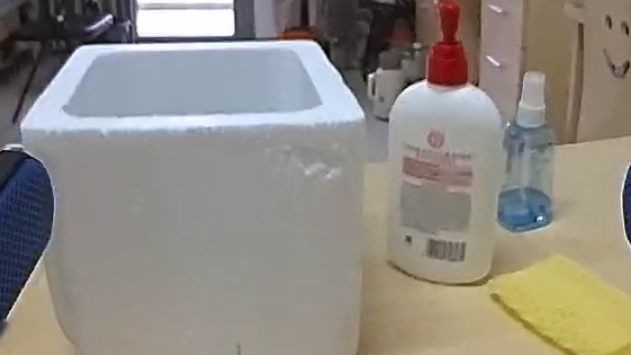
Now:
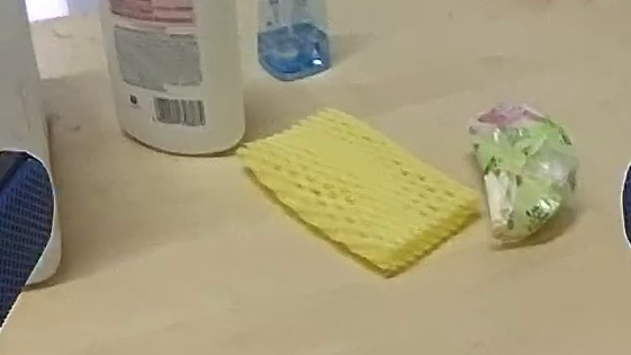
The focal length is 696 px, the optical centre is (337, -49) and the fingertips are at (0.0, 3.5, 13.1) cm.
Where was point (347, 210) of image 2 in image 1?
[573, 326]
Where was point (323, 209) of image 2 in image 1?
[555, 324]
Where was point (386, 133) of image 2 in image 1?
[599, 275]
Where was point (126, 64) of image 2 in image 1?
[407, 212]
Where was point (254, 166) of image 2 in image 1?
[502, 293]
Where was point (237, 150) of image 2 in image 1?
[487, 281]
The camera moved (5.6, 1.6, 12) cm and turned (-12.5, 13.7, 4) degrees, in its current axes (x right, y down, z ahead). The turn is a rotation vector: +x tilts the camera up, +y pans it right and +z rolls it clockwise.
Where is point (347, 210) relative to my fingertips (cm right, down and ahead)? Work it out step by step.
Match in image 1: (573, 326)
Lens distortion: too large to triangulate
Depth ~ 29.8 cm
Right of the camera ~ 0.5 cm
Down from the camera ~ 11.6 cm
Offset = (right, down, depth) - fingertips = (0.5, 11.6, 29.8) - (0.0, 3.5, 13.1) = (0.5, 8.1, 16.7) cm
Would closing now pinch that exact spot? no
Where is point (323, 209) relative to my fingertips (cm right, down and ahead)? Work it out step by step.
Match in image 1: (555, 324)
Lens distortion: too large to triangulate
Depth ~ 30.0 cm
Right of the camera ~ -0.6 cm
Down from the camera ~ 11.6 cm
Offset = (right, down, depth) - fingertips = (-0.6, 11.6, 30.0) - (0.0, 3.5, 13.1) = (-0.6, 8.1, 16.9) cm
Would closing now pinch that exact spot? no
